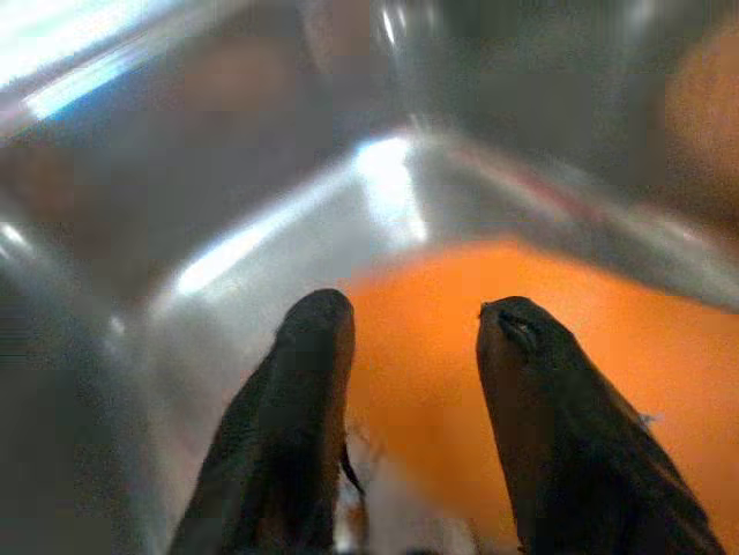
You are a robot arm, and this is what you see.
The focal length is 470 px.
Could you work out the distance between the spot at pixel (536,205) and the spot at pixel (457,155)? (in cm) about 7.2 centimeters
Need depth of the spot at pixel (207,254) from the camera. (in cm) about 32.6 centimeters
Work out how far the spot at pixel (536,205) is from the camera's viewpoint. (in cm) about 31.6 centimeters
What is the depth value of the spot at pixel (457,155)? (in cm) about 35.1 centimeters
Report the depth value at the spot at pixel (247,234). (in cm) about 33.6 centimeters
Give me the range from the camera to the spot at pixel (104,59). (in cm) about 26.0 centimeters
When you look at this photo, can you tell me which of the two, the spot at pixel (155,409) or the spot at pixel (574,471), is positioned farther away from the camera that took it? the spot at pixel (155,409)
